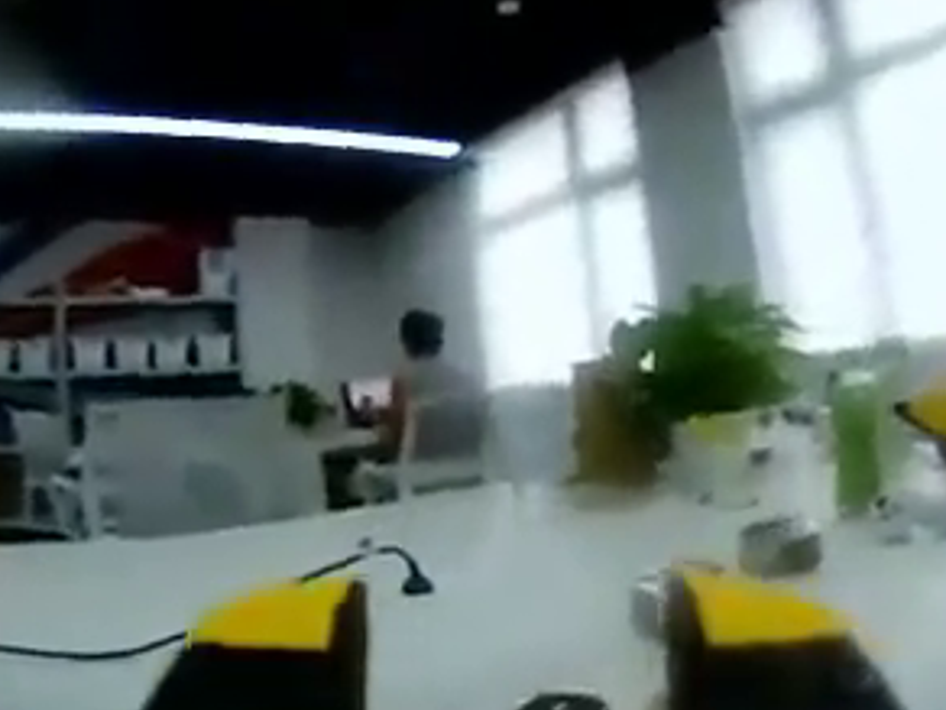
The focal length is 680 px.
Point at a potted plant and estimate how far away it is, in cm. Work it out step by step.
Location: (714, 358)
Edges: (654, 423), (790, 340)
Size in pixels = √((790 - 654)² + (423 - 340)²) = 159 px
Actual size ≈ 28.7 cm
Distance from the camera = focal length · actual size / size in pixels = 680 · 28.7 / 159 = 122.7 cm
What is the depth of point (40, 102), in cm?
326.0
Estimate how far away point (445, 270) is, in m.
5.393
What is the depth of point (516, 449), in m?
1.278
